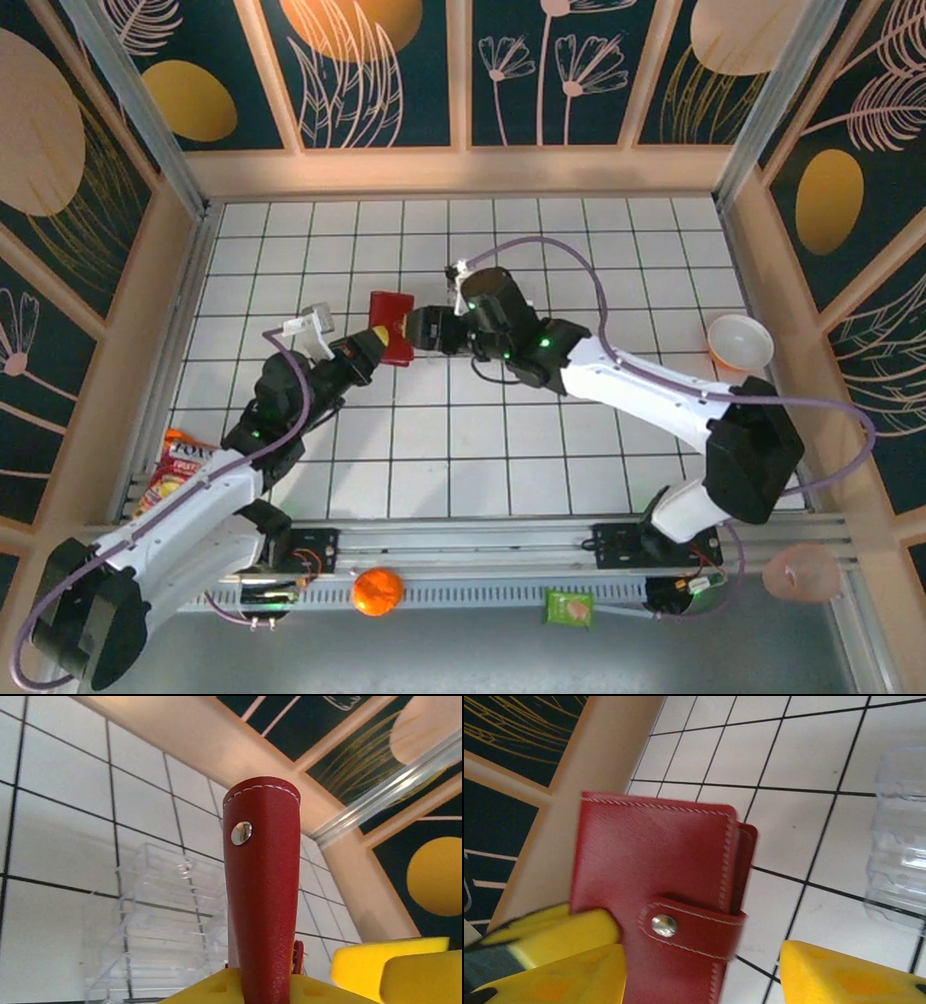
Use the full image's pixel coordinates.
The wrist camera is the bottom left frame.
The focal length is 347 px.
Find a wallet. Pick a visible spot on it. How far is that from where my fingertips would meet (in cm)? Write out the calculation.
Where the fingertips would meet: pixel (257, 991), depth ≈ 9.4 cm
Wallet: pixel (262, 915), depth ≈ 7.9 cm
Forward = object depth − fingertip depth = 7.9 − 9.4 = -1.5 cm
Right of the fingertips ≈ 0.1 cm
Down from the fingertips ≈ -2.3 cm
Straight-line distance = √(forward² + right² + down²) = √((-1.5)² + 0.1² + (-2.3)²) = 2.7 cm
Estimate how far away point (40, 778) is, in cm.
34.4
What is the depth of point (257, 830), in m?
0.087
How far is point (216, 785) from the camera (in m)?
0.649
